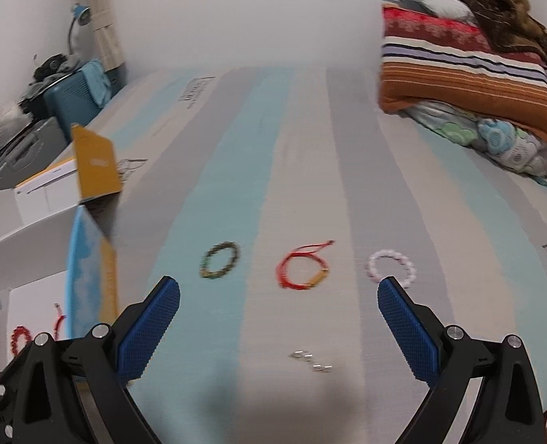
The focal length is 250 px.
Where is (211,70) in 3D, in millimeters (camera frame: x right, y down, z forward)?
(-294, -697, 958)

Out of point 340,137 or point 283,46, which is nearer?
point 340,137

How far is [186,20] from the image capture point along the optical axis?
0.813m

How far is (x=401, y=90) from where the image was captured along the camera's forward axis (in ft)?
2.072

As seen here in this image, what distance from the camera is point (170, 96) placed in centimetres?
84.0

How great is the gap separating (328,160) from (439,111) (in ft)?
1.526

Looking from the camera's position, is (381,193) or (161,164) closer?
(381,193)

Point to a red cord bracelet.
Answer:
(303, 268)

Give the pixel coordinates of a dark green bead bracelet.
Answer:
[220,260]

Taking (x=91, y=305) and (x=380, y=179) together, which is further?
(x=380, y=179)

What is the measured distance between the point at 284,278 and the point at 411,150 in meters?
0.505

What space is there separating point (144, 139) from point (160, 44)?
0.699 meters

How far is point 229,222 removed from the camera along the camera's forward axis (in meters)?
0.406

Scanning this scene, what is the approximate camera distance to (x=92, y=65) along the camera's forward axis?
30.18 inches

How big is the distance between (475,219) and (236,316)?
489 millimetres

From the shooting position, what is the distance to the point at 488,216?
38.7 cm

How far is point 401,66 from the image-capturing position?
583 millimetres

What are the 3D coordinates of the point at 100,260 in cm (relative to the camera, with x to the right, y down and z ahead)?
(-25.5, 6.0, 29.6)

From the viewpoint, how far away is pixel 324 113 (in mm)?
695

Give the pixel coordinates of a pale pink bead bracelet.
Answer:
[392, 266]
